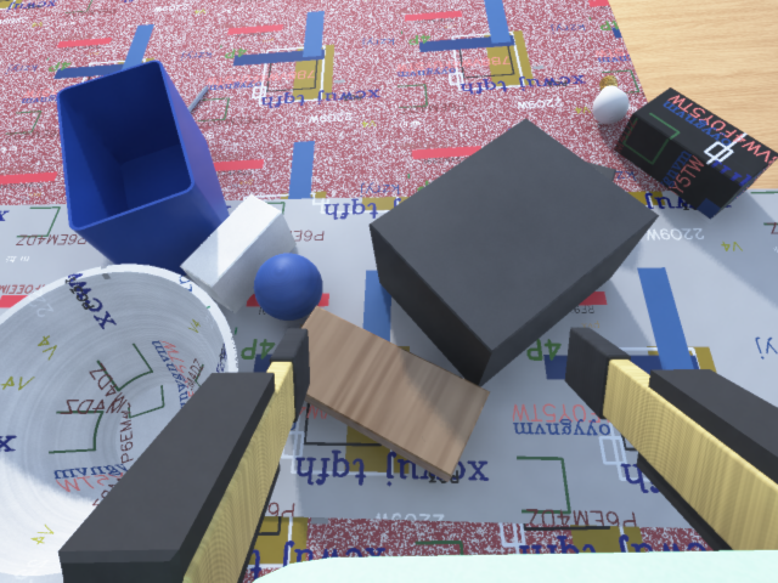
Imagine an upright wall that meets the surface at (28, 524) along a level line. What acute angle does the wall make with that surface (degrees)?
30°
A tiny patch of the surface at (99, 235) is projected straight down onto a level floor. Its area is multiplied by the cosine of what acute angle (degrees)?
90°
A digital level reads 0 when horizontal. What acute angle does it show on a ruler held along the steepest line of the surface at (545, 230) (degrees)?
0°
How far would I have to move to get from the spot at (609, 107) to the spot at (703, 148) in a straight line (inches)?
2.7 inches
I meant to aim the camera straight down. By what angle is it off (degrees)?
27°
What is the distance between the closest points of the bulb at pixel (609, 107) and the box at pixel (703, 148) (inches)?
0.5 inches
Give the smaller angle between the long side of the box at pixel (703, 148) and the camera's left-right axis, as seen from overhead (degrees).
53°
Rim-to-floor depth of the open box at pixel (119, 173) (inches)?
2.6 inches
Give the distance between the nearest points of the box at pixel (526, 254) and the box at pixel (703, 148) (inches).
3.2 inches
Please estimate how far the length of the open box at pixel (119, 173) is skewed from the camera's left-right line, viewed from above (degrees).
67°
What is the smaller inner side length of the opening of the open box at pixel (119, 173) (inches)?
2.5 inches
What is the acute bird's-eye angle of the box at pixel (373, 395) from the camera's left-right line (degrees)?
29°
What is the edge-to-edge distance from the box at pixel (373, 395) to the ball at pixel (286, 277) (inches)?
0.3 inches
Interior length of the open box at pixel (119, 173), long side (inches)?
4.6 inches
